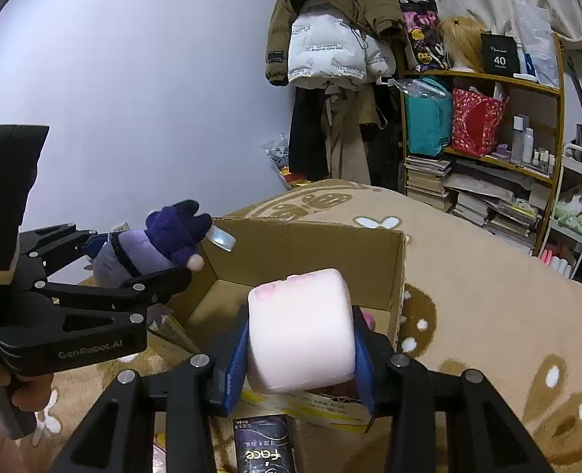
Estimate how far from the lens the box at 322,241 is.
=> 23.6 cm
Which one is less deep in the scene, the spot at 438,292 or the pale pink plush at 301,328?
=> The pale pink plush at 301,328
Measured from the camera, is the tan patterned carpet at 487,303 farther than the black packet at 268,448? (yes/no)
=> Yes
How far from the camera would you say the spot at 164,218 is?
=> 16.1 cm
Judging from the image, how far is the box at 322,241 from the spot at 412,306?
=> 13.8 cm
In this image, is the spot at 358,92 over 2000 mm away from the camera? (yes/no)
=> No
